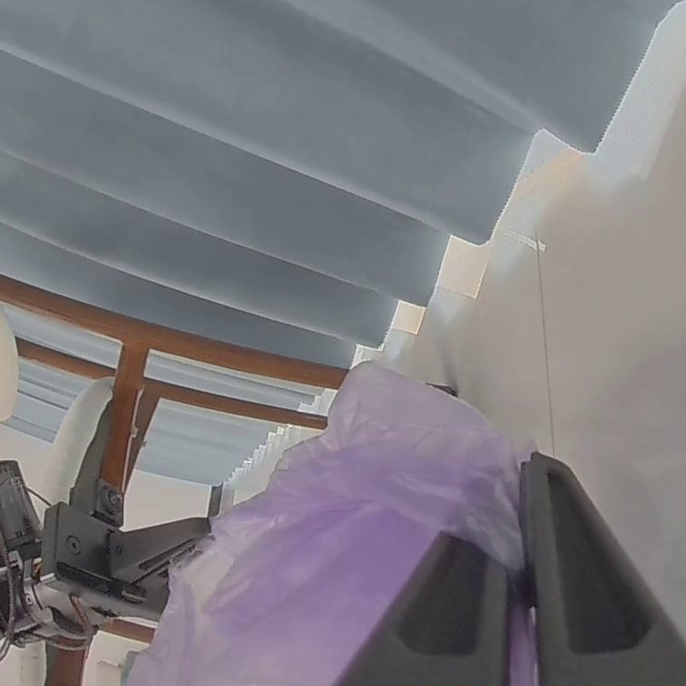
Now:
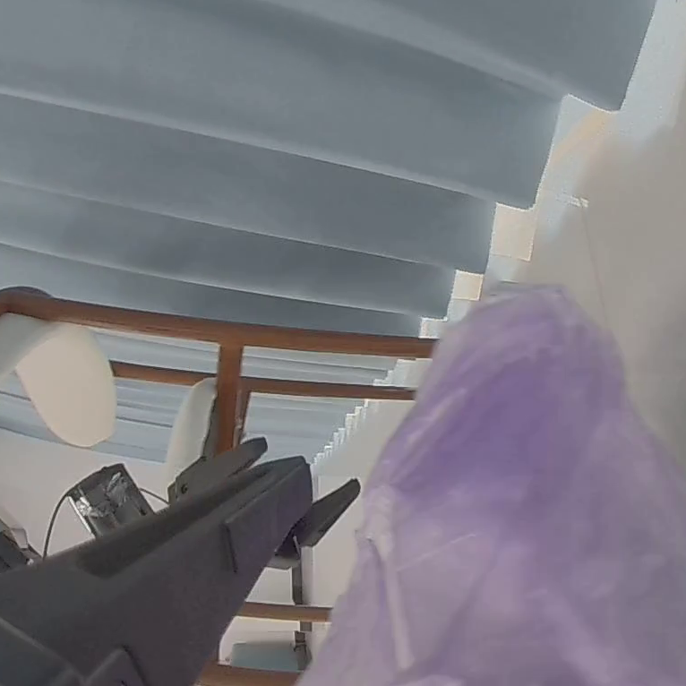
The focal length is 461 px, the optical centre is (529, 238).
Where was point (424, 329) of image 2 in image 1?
[357, 356]
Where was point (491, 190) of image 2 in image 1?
[444, 219]
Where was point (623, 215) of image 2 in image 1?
[582, 265]
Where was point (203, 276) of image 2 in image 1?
[129, 263]
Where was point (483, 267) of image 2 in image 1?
[426, 299]
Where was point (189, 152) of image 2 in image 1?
[131, 127]
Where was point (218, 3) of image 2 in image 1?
out of view
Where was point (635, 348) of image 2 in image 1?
[577, 412]
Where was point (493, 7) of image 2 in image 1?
[474, 20]
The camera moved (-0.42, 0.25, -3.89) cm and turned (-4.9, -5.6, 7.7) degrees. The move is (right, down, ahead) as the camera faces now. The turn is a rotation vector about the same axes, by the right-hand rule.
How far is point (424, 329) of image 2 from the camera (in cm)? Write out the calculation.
Match in image 1: (357, 356)
Lens distortion: too large to triangulate
Depth by eye ≈ 90.5 cm
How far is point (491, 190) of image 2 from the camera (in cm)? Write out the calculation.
Match in image 1: (444, 219)
Lens distortion: small
With the camera's turn undone = (444, 219) rotated by (4.9, 5.6, -7.7) degrees = (485, 188)
Shift in x = 485 - 491 = -6 px, too small to triangulate
Depth by eye ≈ 55.1 cm
